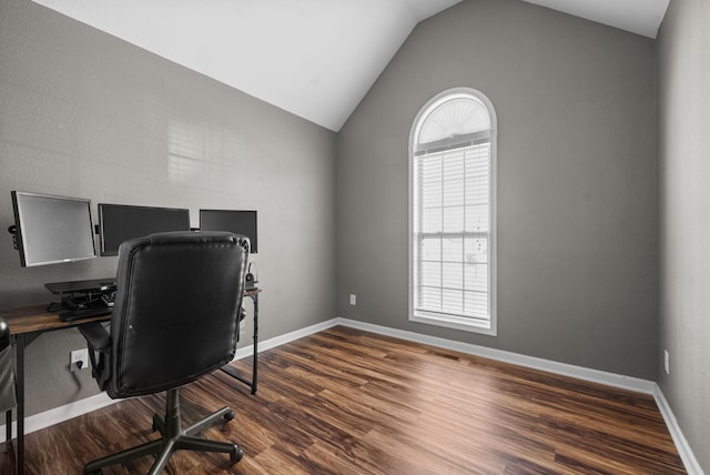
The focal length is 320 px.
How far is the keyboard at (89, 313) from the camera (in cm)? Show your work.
Edges: (59, 317), (112, 310)
Real size ~ 27.7 cm
Size in the image = sqrt((112 - 59)**2 + (317 - 310)**2) = 53 px
Depth = focal length * real size / size in the image = 320 * 27.7 / 53 = 167.2 cm
